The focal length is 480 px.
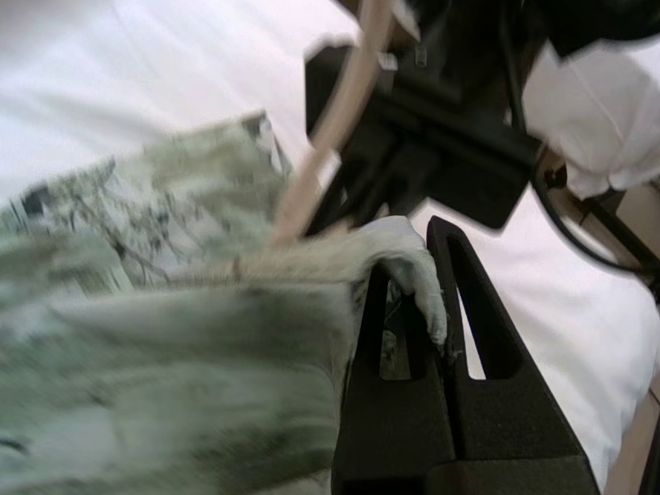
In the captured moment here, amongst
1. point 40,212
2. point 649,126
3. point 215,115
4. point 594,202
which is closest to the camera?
point 40,212

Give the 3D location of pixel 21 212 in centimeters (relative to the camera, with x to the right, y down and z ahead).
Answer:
(-19.3, -2.2, 32.3)

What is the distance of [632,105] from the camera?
0.792m

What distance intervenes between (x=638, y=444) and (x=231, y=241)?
1.397ft

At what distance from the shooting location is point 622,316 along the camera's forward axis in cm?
44.2

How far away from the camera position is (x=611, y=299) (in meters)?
0.443

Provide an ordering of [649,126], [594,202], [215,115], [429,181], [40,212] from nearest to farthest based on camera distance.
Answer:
[429,181] < [40,212] < [215,115] < [649,126] < [594,202]

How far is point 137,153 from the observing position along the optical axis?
0.366 meters

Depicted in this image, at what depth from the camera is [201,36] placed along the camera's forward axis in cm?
45.4

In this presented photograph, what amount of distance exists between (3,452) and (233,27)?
383 mm

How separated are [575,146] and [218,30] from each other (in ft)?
2.525

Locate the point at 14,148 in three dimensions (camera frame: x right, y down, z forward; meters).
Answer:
(-0.224, -0.071, 0.368)

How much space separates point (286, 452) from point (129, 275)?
5.99 inches

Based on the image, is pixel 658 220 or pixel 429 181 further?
pixel 658 220

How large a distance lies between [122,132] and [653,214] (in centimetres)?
157.2

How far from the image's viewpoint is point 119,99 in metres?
0.405

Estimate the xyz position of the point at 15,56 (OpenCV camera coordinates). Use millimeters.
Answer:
(-240, -147, 398)

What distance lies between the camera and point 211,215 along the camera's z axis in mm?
359

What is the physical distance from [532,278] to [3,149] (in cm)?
43.1

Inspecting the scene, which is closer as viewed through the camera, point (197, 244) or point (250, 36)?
point (197, 244)

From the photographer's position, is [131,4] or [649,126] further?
[649,126]

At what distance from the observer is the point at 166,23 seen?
1.474 ft

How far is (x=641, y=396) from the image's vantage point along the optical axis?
0.433m
